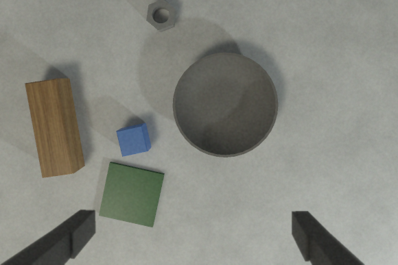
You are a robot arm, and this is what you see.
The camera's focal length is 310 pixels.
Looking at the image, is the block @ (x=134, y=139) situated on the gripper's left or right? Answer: Left
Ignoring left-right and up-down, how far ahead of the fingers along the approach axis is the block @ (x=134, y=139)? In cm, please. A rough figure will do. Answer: 25 centimeters
